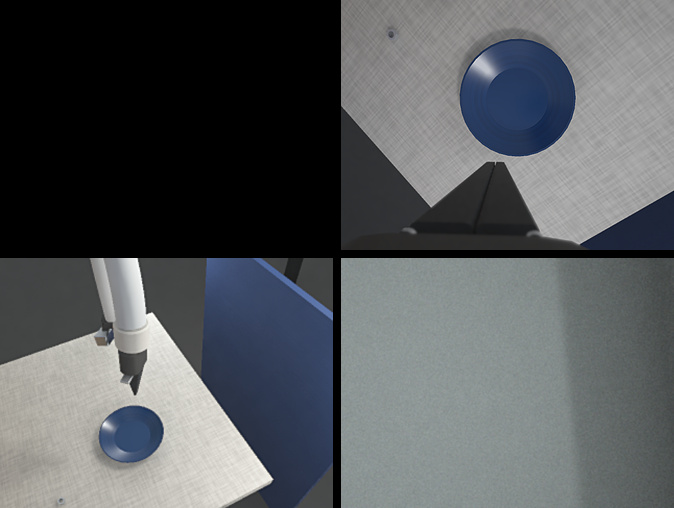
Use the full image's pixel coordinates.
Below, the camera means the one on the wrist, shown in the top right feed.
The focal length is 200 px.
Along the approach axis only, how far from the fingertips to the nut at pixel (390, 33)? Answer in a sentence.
Along the gripper's pointing direction, the nut at pixel (390, 33) lies ahead of the fingertips by 23.2 cm.

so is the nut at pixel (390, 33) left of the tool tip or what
Yep.

